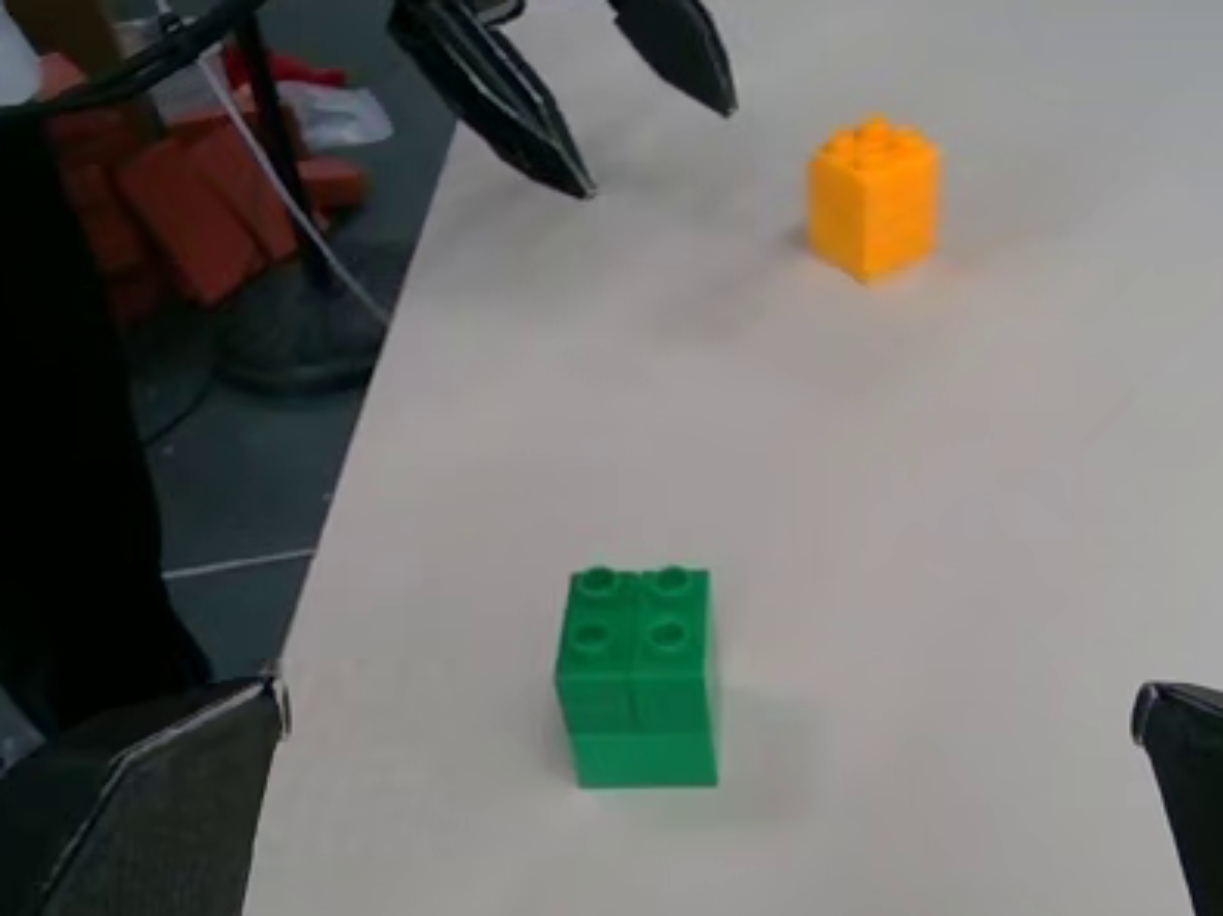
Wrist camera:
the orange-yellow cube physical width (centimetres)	4.1
